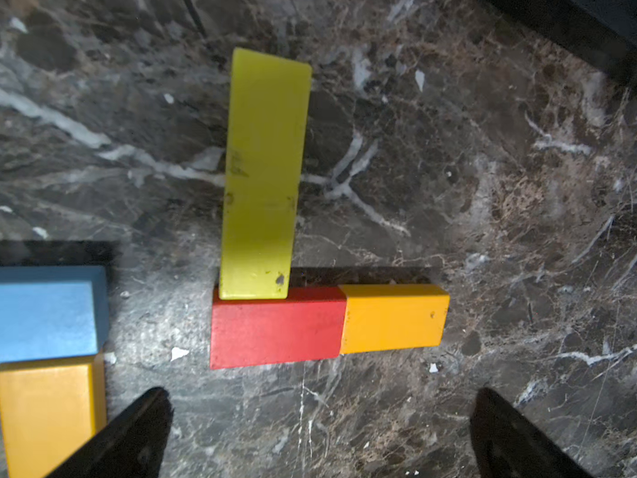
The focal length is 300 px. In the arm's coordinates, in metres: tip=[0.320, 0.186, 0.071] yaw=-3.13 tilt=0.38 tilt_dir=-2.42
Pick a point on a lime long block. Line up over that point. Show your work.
Lime long block: pixel (264, 173)
Where the gripper would land: (289, 322)
Offset right in the image ≈ -0.010 m
Offset up in the image ≈ 0.062 m
Image right, in the arm's axes = (cos(yaw), sin(yaw)) = (cos(-3.13), sin(-3.13)) = (-1.000, -0.012)
Image up, in the arm's axes = (-sin(yaw), cos(yaw)) = (0.012, -1.000)
Move = offset right × image right + offset up × image up = -0.010 × (-1.000, -0.012) + 0.062 × (0.012, -1.000) = (0.011, -0.062) m
Target = tip + move = (0.320, 0.186) + (0.011, -0.062) = (0.331, 0.124) m
Length of the move = √(0.011² + (-0.062)²) = 0.063 m
Lined up already (within 0.02 m)? 0.063 ≥ 0.02, so no
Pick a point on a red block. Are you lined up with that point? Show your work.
Red block: pixel (278, 326)
Where the gripper would land: (289, 322)
Offset right in the image ≈ -0.005 m
Offset up in the image ≈ -0.002 m
Image right, in the arm's axes = (cos(yaw), sin(yaw)) = (cos(-3.13), sin(-3.13)) = (-1.000, -0.012)
Image up, in the arm's axes = (-sin(yaw), cos(yaw)) = (0.012, -1.000)
Move = offset right × image right + offset up × image up = -0.005 × (-1.000, -0.012) + (-0.002) × (0.012, -1.000) = (0.005, 0.002) m
Target = tip + move = (0.320, 0.186) + (0.005, 0.002) = (0.325, 0.188) m
Length of the move = √(0.005² + 0.002²) = 0.005 m
Lined up (within 0.02 m)? 0.005 < 0.02, so yes
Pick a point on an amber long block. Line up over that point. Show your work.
Amber long block: pixel (49, 418)
Where the gripper would land: (289, 322)
Offset right in the image ≈ -0.095 m
Offset up in the image ≈ -0.024 m
Image right, in the arm's axes = (cos(yaw), sin(yaw)) = (cos(-3.13), sin(-3.13)) = (-1.000, -0.012)
Image up, in the arm's axes = (-sin(yaw), cos(yaw)) = (0.012, -1.000)
Move = offset right × image right + offset up × image up = -0.095 × (-1.000, -0.012) + (-0.024) × (0.012, -1.000) = (0.095, 0.025) m
Target = tip + move = (0.320, 0.186) + (0.095, 0.025) = (0.415, 0.211) m
Length of the move = √(0.095² + 0.025²) = 0.098 m
Lined up already (within 0.02 m)? 0.098 ≥ 0.02, so no
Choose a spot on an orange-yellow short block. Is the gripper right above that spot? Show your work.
Orange-yellow short block: pixel (392, 318)
Where the gripper would land: (289, 322)
Offset right in the image ≈ 0.054 m
Offset up in the image ≈ -0.008 m
Image right, in the arm's axes = (cos(yaw), sin(yaw)) = (cos(-3.13), sin(-3.13)) = (-1.000, -0.012)
Image up, in the arm's axes = (-sin(yaw), cos(yaw)) = (0.012, -1.000)
Move = offset right × image right + offset up × image up = 0.054 × (-1.000, -0.012) + (-0.008) × (0.012, -1.000) = (-0.054, 0.007) m
Target = tip + move = (0.320, 0.186) + (-0.054, 0.007) = (0.266, 0.193) m
Length of the move = √((-0.054)² + 0.007²) = 0.054 m
Lined up (within 0.02 m)? 0.054 ≥ 0.02, so no
